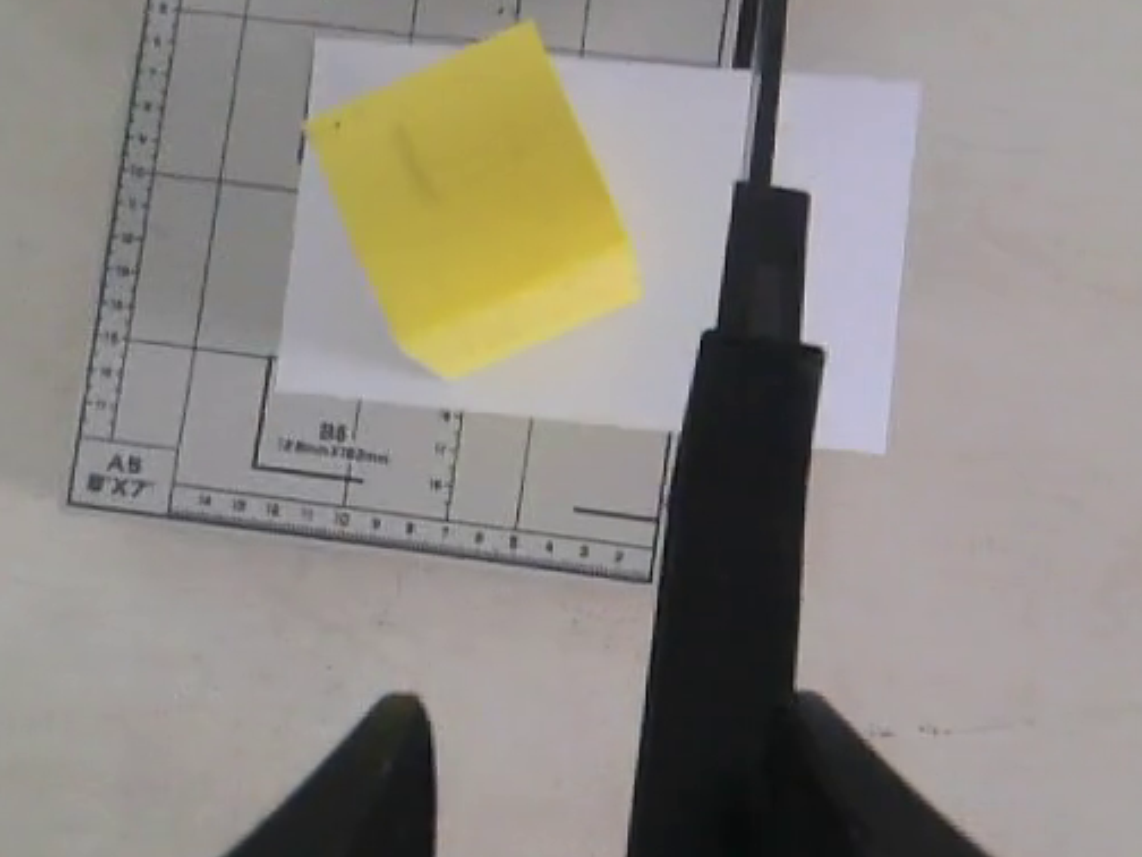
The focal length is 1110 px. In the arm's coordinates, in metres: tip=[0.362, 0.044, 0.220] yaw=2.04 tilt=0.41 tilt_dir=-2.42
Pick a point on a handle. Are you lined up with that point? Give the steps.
Handle: at (712, 658)
Spot straight below the gripper: (608, 755)
Offset right in the image ~ 0.011 m
Offset up in the image ~ 0.011 m
Image right, in the arm's axes = (cos(yaw), sin(yaw)) = (cos(2.04), sin(2.04)) = (-0.452, 0.892)
Image up, in the arm's axes = (-sin(yaw), cos(yaw)) = (-0.892, -0.452)
Move = offset right * image right + offset up * image up = 0.011 * (-0.452, 0.892) + 0.011 * (-0.892, -0.452) = (-0.015, 0.005) m
Target = tip + move = (0.362, 0.044) + (-0.015, 0.005) = (0.347, 0.049) m
Distance to move = sqrt((-0.015)**2 + 0.005**2) = 0.016 m
Lined up (within 0.02 m)? 0.016 < 0.02, so yes
